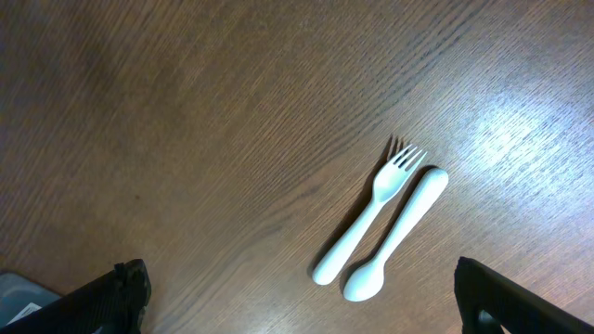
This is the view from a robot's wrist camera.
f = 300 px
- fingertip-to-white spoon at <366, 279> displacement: 68 millimeters right / 149 millimeters down / 146 millimeters forward
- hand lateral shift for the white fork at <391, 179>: 81 millimeters right
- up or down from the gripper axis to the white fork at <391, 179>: down
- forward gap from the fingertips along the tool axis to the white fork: 155 millimeters
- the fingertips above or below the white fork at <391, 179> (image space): below
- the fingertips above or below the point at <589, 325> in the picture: above
